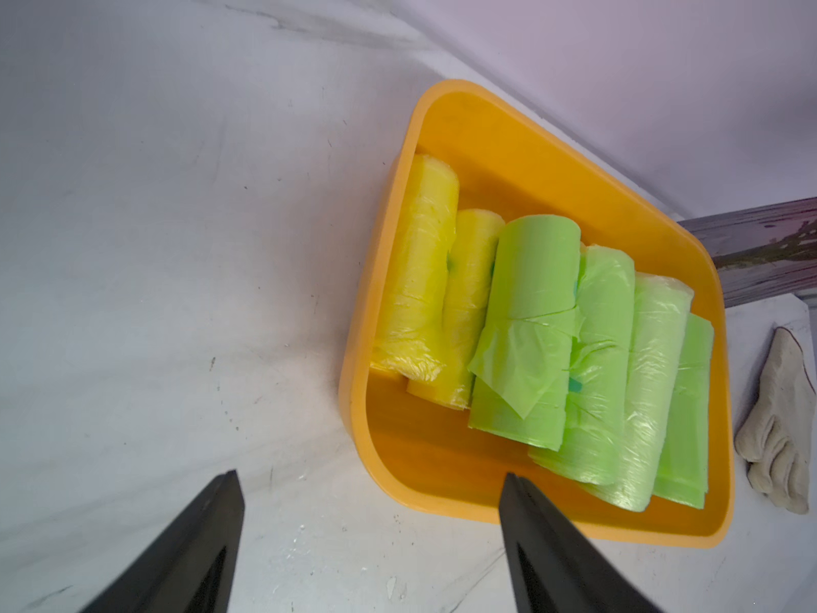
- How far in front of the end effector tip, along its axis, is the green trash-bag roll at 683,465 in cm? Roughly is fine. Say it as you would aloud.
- ten centimetres
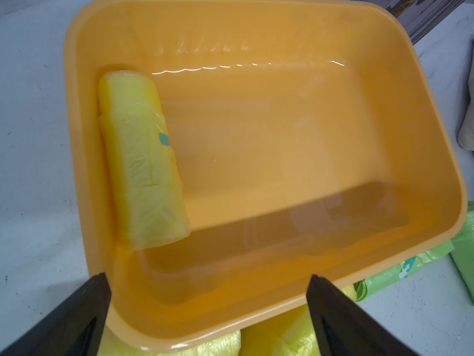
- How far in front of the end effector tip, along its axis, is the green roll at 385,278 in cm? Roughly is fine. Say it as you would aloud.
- seven centimetres
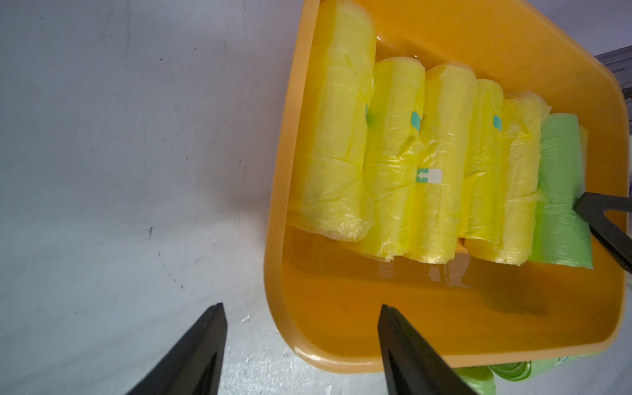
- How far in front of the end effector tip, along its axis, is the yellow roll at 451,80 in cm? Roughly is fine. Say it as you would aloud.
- twelve centimetres
